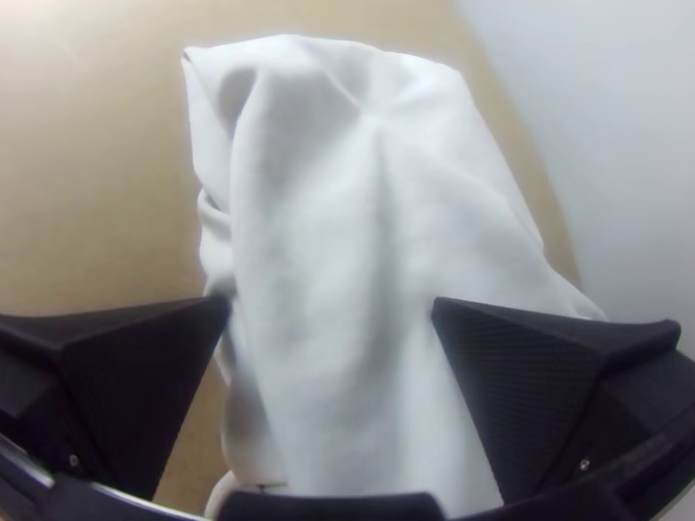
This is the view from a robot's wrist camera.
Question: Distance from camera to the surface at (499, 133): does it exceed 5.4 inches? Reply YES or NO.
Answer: YES

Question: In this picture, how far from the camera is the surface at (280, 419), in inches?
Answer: 3.1 inches

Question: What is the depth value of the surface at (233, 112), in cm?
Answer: 10.1 centimetres

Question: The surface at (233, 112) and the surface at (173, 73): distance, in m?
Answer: 0.078 metres

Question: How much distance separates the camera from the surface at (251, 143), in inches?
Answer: 3.5 inches

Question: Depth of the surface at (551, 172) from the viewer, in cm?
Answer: 38.5 centimetres

